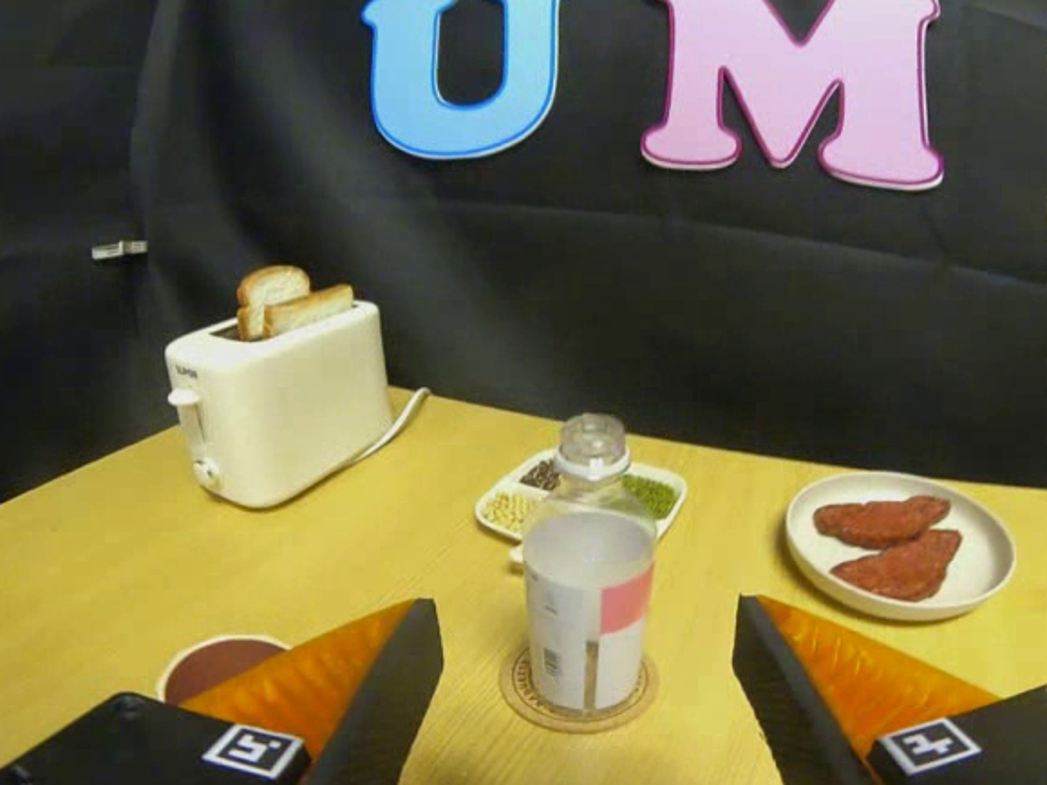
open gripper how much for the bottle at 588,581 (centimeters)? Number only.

5

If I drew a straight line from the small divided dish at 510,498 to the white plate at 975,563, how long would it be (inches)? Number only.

16

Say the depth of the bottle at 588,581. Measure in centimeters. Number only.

22

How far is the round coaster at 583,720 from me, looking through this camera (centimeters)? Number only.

26

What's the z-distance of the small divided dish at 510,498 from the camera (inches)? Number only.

20

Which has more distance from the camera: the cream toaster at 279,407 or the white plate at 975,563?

cream toaster

